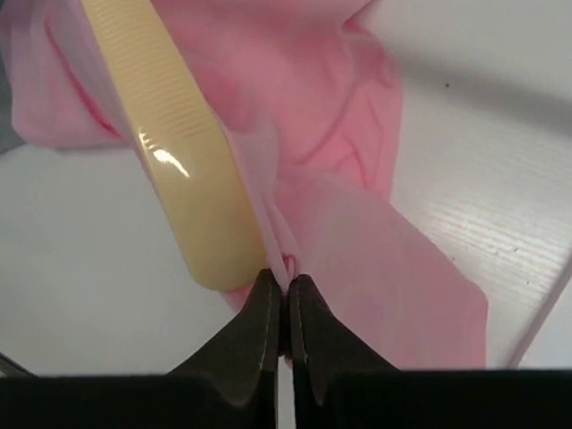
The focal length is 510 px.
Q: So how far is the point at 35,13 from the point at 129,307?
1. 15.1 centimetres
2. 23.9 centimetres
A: 2. 23.9 centimetres
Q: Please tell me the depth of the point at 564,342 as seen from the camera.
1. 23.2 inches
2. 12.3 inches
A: 2. 12.3 inches
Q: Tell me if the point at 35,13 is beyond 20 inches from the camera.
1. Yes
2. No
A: 2. No
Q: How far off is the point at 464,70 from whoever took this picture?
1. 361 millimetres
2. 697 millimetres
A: 1. 361 millimetres
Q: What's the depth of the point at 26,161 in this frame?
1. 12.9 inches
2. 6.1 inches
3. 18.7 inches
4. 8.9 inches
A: 3. 18.7 inches
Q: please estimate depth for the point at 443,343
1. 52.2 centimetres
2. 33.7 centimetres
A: 2. 33.7 centimetres
